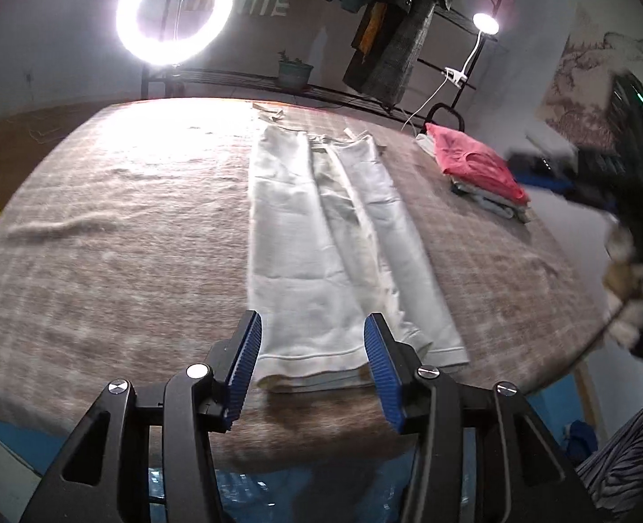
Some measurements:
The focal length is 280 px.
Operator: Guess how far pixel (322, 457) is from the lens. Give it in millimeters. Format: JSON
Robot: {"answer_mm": 148}
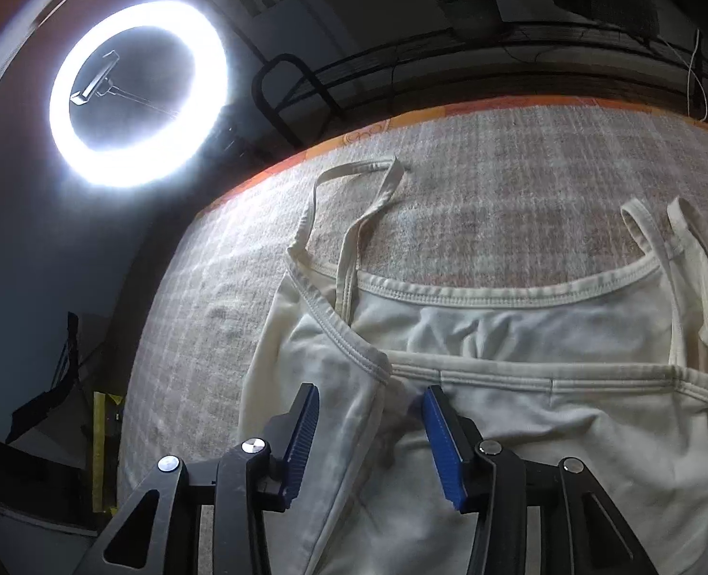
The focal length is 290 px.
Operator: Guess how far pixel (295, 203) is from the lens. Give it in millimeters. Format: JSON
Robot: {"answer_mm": 241}
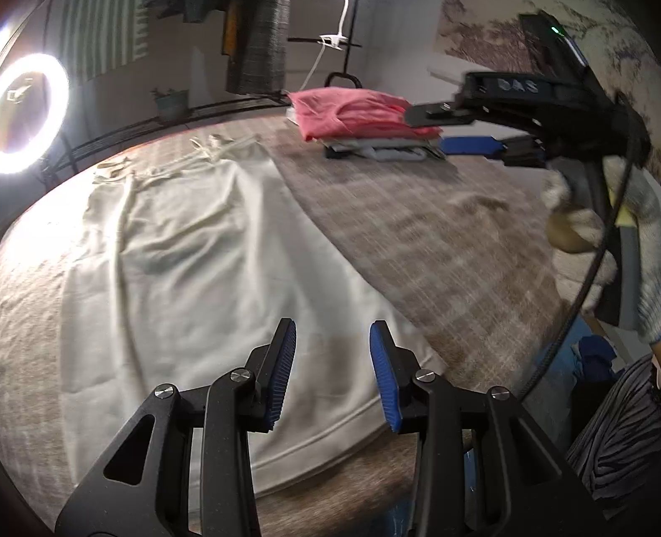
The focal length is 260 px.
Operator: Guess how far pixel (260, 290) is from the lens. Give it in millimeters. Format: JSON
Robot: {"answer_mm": 188}
